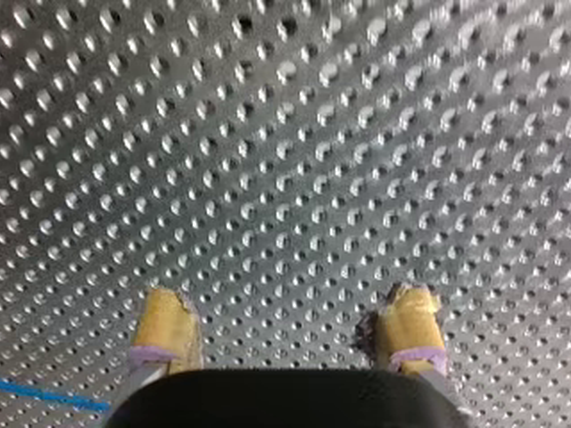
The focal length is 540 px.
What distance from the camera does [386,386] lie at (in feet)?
0.280

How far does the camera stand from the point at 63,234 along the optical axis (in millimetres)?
319

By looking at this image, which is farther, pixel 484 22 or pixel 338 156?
pixel 338 156

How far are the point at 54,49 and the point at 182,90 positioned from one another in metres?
0.061

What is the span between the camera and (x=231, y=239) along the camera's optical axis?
1.026ft

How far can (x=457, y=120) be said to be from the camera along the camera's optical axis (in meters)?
0.262

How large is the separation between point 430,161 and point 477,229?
0.175ft

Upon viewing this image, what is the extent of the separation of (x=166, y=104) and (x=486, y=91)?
153 millimetres

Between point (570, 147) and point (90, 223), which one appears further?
point (90, 223)

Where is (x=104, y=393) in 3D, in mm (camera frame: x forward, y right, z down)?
(411, -140, 138)

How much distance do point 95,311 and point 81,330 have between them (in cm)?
2.5

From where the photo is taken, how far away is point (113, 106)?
267 mm

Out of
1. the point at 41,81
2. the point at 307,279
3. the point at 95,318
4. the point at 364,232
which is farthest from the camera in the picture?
the point at 95,318

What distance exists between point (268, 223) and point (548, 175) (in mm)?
149

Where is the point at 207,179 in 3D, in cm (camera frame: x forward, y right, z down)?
(28.9, -4.2, -1.9)

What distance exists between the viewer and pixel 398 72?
0.250 meters

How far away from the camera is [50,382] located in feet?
1.338

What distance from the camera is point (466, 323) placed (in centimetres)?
34.3

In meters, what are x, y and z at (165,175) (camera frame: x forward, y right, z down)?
(0.289, -0.065, -0.021)

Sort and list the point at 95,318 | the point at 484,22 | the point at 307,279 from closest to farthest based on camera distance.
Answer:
1. the point at 484,22
2. the point at 307,279
3. the point at 95,318

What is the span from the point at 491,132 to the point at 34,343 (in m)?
0.331

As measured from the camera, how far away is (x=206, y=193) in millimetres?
295

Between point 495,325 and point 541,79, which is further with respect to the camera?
point 495,325
